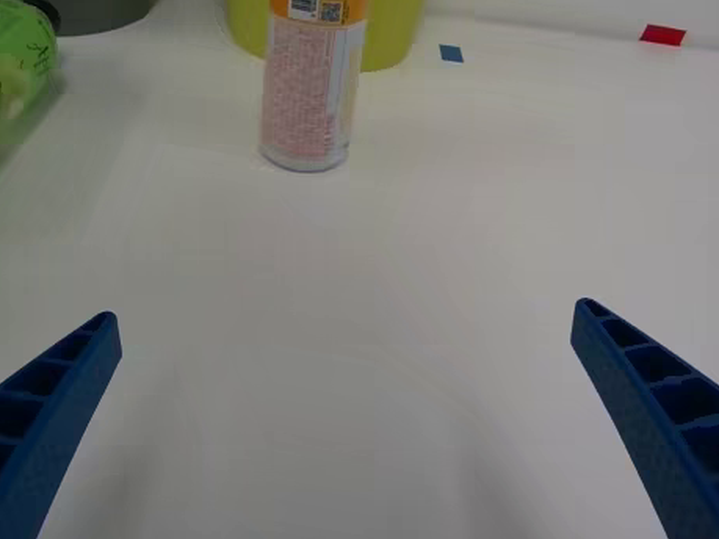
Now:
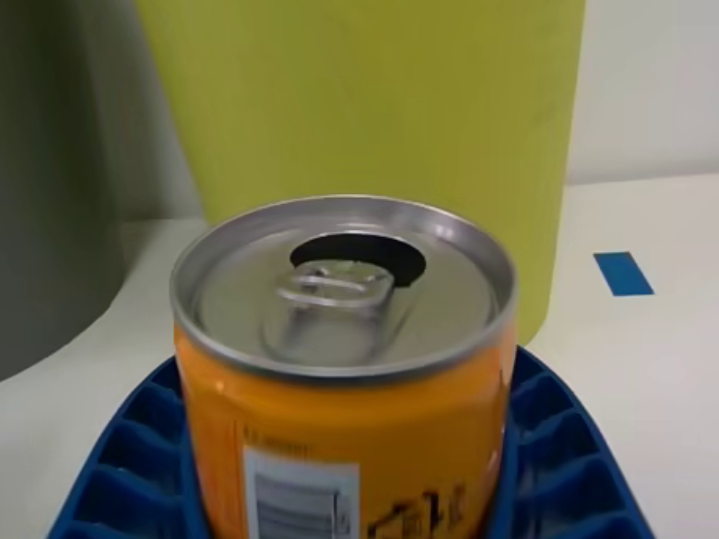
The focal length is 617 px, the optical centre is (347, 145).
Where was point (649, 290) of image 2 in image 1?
[461, 61]
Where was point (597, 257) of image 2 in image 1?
[440, 45]
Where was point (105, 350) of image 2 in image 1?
[145, 34]
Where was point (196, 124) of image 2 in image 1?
out of view
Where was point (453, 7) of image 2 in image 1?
out of view
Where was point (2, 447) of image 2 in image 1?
[95, 58]
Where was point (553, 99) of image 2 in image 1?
out of view
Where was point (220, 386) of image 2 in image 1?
out of view
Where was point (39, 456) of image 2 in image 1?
[119, 64]
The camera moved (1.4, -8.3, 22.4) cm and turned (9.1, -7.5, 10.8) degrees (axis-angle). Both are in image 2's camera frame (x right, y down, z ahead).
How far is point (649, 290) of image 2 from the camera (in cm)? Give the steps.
Same point in image 1: (461, 61)
Lens distortion: small
With the camera's turn undone = (461, 61) rotated by (-9.1, 7.5, -10.8) degrees = (536, 130)
Shift in y = 130 - 290 = -160 px
Pixels from centre = 130 - 145 = -15 px
Depth = (focal length × move down - pixels from centre × move ahead) / shift = (617 × (-8.3) - (-15) × 22.4) / (-160) = (-5121.1 - (-336)) / (-160) = -4785.1 / (-160) = 29.9 cm
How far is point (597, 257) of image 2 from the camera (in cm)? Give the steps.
Same point in image 1: (440, 45)
Lens distortion: small
With the camera's turn undone = (440, 45) rotated by (-9.1, 7.5, -10.8) degrees = (511, 119)
Shift in y = 119 - 257 = -138 px
Pixels from centre = 119 - 145 = -26 px
Depth = (focal length × move down - pixels from centre × move ahead) / shift = (617 × (-8.3) - (-26) × 22.4) / (-138) = (-5121.1 - (-582.4)) / (-138) = -4538.7 / (-138) = 32.9 cm
